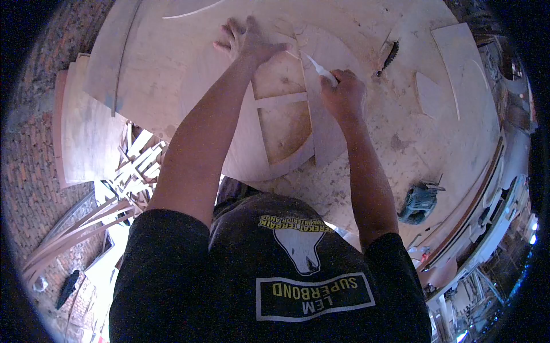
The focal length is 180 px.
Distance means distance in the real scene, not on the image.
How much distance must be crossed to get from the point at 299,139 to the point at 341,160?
0.466ft

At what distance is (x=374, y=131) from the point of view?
1.470 ft

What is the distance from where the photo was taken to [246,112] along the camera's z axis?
0.42m

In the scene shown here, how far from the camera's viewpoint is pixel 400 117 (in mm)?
427

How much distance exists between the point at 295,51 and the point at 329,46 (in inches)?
3.59

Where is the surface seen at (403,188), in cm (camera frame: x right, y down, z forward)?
(49.4, 5.8, 53.2)

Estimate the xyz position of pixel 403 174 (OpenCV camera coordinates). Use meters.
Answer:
(0.470, 0.005, 0.512)

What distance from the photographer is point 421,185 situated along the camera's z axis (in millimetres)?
487

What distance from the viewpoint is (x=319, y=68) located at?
338 millimetres

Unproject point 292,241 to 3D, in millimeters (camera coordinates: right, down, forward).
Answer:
(28, 98, 240)

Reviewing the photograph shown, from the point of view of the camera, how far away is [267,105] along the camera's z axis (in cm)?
42.7

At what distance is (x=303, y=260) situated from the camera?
0.21m

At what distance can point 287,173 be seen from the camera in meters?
0.50

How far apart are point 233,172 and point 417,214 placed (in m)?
0.73

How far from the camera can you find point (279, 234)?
24.7 centimetres

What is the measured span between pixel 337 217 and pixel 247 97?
48.2 centimetres
